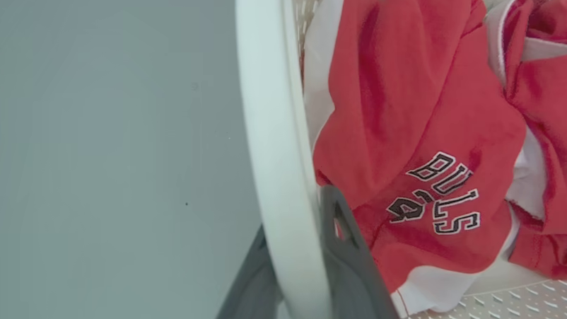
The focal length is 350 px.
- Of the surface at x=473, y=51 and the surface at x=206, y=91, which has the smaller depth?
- The surface at x=473, y=51.
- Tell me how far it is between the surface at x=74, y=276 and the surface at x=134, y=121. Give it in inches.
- About 4.1 inches.
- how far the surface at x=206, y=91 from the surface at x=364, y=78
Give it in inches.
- About 4.5 inches.
